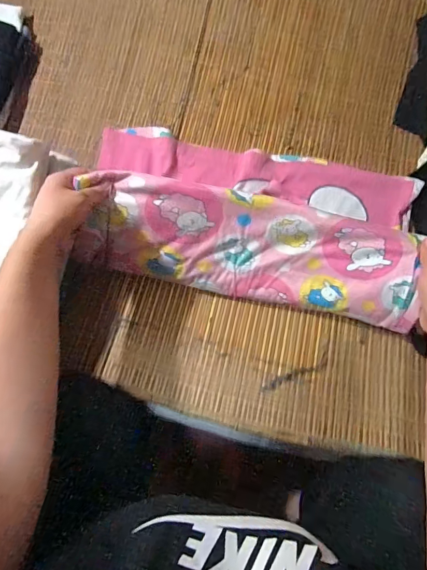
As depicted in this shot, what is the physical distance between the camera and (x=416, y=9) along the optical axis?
590mm

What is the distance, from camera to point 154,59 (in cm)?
62.3

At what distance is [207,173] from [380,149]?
11.19 inches

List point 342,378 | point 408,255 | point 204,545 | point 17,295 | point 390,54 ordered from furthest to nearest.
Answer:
point 390,54 > point 342,378 > point 408,255 > point 17,295 > point 204,545

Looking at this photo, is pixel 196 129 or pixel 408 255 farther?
pixel 196 129

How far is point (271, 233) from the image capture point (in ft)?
1.55

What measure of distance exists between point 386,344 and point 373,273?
120mm

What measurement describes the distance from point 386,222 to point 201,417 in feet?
1.27

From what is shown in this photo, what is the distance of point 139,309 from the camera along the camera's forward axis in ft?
1.77

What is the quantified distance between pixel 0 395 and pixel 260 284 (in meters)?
0.31

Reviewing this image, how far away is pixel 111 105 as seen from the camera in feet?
2.03

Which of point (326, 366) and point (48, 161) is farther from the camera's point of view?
point (326, 366)

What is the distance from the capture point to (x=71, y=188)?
42.3 centimetres

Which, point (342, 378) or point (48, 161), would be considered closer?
point (48, 161)

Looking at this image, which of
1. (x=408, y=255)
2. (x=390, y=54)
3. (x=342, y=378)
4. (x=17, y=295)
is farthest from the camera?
(x=390, y=54)

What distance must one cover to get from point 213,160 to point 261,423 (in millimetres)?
390

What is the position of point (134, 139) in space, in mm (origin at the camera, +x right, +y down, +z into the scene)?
(-124, -232, 595)

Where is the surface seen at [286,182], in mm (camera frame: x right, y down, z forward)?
(115, -160, 572)

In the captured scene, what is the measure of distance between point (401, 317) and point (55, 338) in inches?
15.79

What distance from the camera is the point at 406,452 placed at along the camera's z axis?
461mm

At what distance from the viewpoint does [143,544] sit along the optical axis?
0.27 meters

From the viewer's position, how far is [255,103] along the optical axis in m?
0.60

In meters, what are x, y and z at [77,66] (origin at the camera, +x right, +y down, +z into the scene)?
(-0.227, -0.367, 0.626)
